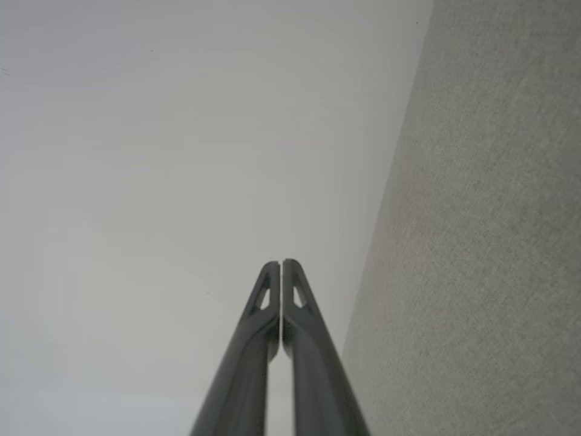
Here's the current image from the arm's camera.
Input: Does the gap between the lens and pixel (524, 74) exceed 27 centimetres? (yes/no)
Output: no
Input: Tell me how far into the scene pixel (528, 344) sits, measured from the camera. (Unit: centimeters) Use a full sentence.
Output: The camera's distance to pixel (528, 344) comes out to 16.3 centimetres.
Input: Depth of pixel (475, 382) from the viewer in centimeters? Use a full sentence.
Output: From the lens, pixel (475, 382) is about 20.3 centimetres away.
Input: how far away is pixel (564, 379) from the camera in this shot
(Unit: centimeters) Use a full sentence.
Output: From where the picture was taken, pixel (564, 379) is about 14.3 centimetres away.
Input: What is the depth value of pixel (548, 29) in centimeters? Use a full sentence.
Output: The distance between the lens and pixel (548, 29) is 15.6 centimetres.
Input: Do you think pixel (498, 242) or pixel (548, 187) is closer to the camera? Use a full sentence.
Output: Between pixel (498, 242) and pixel (548, 187), the lens is nearest to pixel (548, 187).
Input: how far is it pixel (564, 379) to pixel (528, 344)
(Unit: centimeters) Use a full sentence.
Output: The estimated distance from pixel (528, 344) to pixel (564, 379) is 2.2 centimetres.
